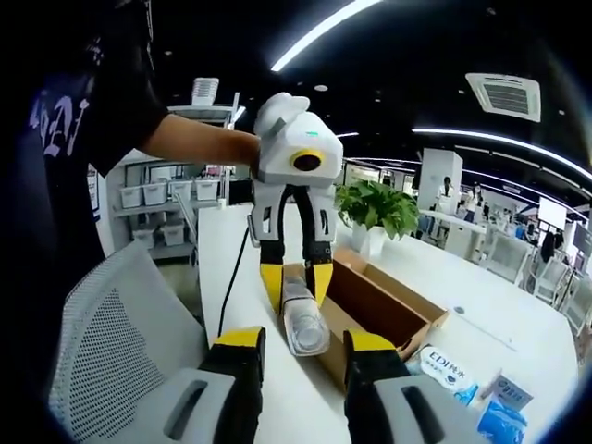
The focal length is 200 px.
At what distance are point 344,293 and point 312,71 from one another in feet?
10.532

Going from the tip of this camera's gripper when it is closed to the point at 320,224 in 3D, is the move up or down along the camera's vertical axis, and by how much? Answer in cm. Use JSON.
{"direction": "up", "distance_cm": 7.0}

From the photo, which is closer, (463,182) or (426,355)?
(426,355)

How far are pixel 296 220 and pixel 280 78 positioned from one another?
112.47 inches

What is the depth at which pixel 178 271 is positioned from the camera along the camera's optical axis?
1893 millimetres

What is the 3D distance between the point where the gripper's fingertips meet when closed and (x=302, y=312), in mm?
13

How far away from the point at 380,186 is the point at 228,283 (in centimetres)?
58.7

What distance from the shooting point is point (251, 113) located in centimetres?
395.5

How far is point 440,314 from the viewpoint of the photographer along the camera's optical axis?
35.6cm

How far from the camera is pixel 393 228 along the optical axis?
2.268 ft

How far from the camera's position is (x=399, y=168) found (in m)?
5.501

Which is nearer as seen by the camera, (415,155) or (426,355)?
(426,355)

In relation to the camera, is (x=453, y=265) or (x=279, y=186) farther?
(x=453, y=265)

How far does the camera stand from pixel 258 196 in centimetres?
18.0

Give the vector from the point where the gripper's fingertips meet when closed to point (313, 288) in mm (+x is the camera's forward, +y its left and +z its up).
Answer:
(55, 3, 8)

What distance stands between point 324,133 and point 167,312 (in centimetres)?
31.0

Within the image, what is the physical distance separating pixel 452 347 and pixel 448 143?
5.809 metres

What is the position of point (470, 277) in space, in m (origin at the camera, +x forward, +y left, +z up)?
(0.611, -0.725, -0.171)

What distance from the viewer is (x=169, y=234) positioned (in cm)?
199.4

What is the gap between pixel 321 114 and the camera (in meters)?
4.012

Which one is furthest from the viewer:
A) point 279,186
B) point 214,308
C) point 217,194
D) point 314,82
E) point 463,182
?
point 463,182

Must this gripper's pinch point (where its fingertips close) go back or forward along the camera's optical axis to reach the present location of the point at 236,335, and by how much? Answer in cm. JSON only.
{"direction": "back", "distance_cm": 4.0}

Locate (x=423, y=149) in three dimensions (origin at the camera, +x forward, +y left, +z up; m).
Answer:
(4.715, -3.639, 2.736)

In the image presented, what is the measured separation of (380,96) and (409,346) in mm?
3815

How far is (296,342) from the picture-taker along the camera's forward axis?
114mm

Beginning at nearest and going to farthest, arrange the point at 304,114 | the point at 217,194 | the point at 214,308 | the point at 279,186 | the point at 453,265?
the point at 304,114
the point at 279,186
the point at 214,308
the point at 453,265
the point at 217,194

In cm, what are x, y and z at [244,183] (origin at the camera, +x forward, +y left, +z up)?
(269.1, 87.2, 80.8)
